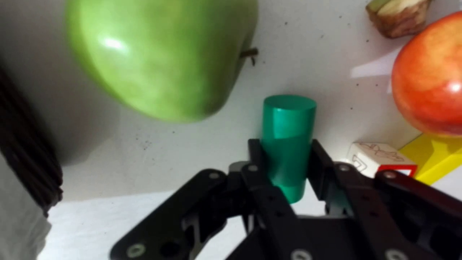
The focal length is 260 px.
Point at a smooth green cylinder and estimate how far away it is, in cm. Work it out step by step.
Location: (288, 122)
Endpoints: (261, 144), (309, 151)
Size in the image = √((309 − 261)² + (151 − 144)²) = 49 px
True size ≈ 2.7 cm
Depth = focal length × true size ÷ size in the image = 260 × 2.7 ÷ 49 = 14.3 cm
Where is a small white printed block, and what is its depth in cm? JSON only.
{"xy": [379, 159], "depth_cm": 17.6}
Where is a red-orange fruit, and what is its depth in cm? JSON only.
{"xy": [429, 79], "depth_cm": 13.0}
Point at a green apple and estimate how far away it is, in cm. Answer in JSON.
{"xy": [162, 53], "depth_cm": 9.8}
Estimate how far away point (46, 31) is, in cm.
13.2
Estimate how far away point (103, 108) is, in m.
0.153
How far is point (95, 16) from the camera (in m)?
0.095
